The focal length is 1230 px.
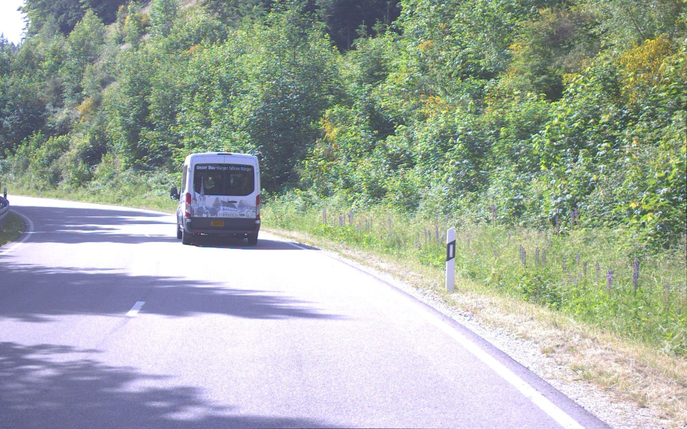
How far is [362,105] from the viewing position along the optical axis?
197 feet

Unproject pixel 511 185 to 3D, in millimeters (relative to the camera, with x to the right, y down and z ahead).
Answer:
(4501, -654, 32488)

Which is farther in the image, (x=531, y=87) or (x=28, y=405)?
(x=531, y=87)

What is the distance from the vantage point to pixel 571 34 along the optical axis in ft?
127

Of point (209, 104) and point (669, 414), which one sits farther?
point (209, 104)

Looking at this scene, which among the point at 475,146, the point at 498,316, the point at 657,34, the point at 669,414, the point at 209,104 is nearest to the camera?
the point at 669,414

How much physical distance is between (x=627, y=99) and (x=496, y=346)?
20.0 meters

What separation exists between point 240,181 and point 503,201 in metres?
6.67

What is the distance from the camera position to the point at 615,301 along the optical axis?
49.2 feet

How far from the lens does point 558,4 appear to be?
1611 inches

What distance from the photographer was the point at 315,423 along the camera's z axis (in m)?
8.25

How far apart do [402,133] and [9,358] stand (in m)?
40.9

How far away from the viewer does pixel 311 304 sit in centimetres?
1659

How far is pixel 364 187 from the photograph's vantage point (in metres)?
48.1

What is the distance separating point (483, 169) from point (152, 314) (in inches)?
941

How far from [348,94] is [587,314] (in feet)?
155

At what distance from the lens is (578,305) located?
1639cm

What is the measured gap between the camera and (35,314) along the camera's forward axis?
1516cm

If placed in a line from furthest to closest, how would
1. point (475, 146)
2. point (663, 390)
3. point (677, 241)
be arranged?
point (475, 146) → point (677, 241) → point (663, 390)

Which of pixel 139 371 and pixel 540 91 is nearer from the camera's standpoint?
pixel 139 371

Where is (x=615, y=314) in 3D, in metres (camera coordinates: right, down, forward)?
(3.42, 1.29, 15.27)

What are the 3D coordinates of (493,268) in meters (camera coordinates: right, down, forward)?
(2.81, 1.07, 22.67)

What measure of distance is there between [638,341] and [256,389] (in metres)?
5.64
